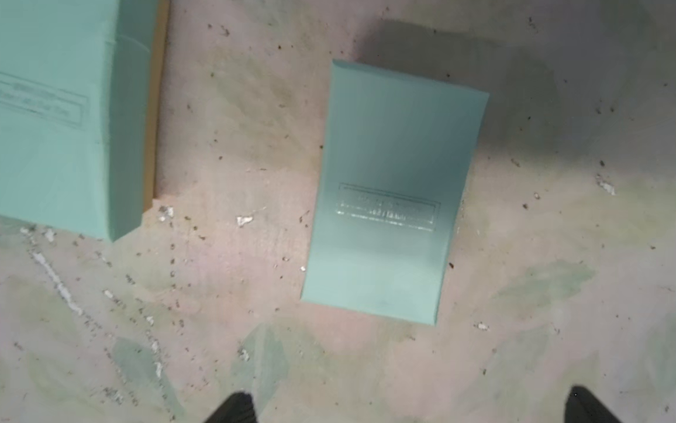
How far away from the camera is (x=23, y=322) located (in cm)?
20.6

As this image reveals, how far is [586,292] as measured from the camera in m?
0.16

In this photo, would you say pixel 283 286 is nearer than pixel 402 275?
No

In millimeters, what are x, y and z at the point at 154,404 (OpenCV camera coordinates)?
(-85, 86, 214)

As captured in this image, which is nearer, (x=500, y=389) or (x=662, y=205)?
(x=662, y=205)

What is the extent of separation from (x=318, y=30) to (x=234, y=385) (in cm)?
15.6

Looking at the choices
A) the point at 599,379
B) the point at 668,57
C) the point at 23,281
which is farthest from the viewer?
the point at 23,281

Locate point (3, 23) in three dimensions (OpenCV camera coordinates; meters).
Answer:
(-0.097, -0.053, 0.130)

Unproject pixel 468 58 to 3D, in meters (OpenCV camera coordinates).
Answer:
(0.049, -0.053, 0.139)

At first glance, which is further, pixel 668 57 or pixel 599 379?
pixel 599 379

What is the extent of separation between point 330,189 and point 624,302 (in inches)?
5.56

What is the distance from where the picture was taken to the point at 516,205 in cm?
15.5

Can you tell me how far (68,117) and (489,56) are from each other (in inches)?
5.60

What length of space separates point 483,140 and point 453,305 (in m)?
0.07

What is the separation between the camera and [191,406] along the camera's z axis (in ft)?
0.69

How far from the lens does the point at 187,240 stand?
0.18 m

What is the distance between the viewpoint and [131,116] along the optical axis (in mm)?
145

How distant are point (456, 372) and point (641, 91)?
13.9cm

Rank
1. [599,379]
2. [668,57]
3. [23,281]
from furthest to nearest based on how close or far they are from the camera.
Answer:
[23,281]
[599,379]
[668,57]

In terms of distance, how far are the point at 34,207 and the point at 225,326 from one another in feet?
0.27

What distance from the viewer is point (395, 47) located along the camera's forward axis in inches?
5.59

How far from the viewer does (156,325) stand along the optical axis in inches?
7.79

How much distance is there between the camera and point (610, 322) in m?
0.17
